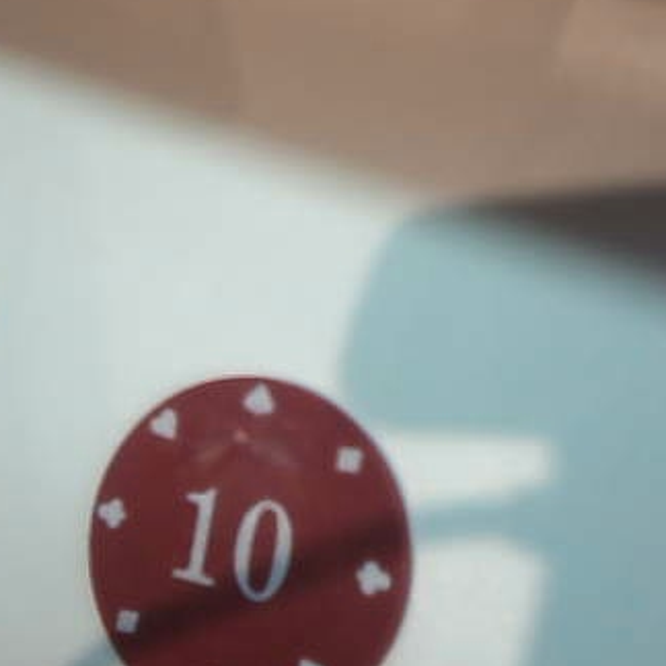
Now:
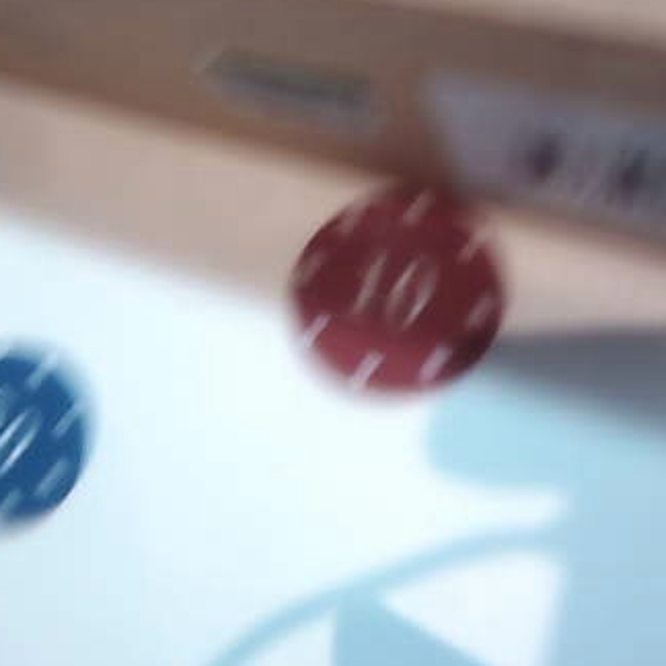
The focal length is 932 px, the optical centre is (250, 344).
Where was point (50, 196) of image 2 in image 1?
out of view
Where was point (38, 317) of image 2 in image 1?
out of view
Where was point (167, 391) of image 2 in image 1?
[78, 285]
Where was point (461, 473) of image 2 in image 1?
[527, 420]
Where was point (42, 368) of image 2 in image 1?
out of view
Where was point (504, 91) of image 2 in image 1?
out of view
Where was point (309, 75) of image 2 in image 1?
out of view
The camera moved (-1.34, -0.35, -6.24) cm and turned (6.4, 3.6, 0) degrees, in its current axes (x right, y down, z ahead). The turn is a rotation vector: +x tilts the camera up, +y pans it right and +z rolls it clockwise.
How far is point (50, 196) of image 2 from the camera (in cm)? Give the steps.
Same point in image 1: out of view, so can't triangulate
Depth by eye: about 19.9 cm
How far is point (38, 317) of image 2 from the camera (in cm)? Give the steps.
Same point in image 1: out of view, so can't triangulate
Depth by eye: about 19.5 cm
